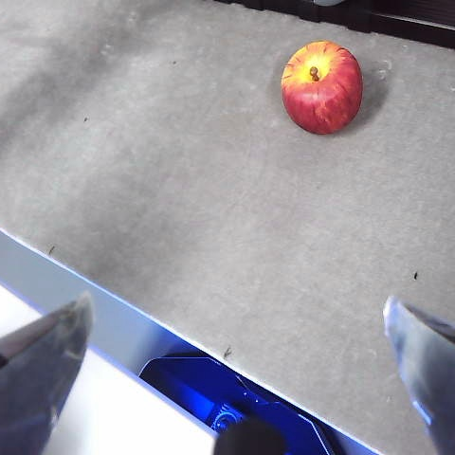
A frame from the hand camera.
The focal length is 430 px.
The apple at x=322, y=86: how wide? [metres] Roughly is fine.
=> 0.07m, roughly.
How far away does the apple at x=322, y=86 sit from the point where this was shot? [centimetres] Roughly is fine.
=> It's 35cm away.
